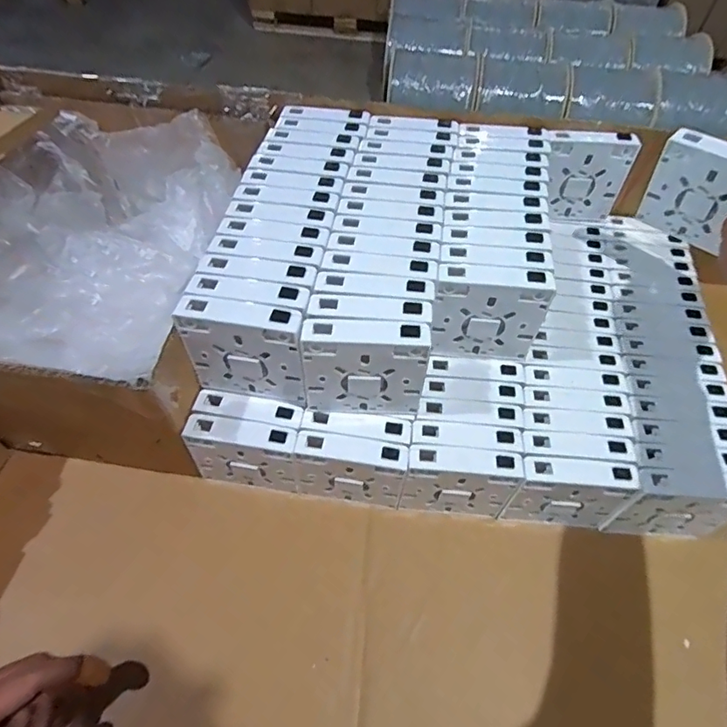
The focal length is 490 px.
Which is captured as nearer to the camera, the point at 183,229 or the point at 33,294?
the point at 33,294

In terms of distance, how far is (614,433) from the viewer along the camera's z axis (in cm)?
38.4

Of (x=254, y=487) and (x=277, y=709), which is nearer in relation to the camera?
(x=277, y=709)

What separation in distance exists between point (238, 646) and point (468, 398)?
0.845ft

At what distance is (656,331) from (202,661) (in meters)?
0.47

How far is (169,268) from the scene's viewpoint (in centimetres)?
41.6

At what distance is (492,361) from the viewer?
0.42 metres

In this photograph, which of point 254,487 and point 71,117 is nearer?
point 254,487

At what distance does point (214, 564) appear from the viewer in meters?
0.40

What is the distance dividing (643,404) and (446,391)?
163mm

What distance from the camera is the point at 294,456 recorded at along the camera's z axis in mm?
373

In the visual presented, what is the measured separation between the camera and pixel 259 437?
1.212ft

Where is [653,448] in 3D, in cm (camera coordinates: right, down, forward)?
(22.6, 6.7, 38.3)

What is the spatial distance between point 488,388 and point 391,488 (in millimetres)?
114

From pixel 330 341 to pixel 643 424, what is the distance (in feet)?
0.86

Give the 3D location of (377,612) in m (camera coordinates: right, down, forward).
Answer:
(0.011, 0.194, 0.382)

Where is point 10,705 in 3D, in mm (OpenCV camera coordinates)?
(-209, 202, 290)

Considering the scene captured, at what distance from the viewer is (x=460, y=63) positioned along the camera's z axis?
2.01 metres

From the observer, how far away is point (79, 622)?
36.4 cm

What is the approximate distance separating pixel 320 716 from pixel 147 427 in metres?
0.24

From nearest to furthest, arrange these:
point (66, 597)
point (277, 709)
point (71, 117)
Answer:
1. point (277, 709)
2. point (66, 597)
3. point (71, 117)

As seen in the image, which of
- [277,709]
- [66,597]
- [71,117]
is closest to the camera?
[277,709]

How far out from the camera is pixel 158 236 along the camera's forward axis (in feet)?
1.62
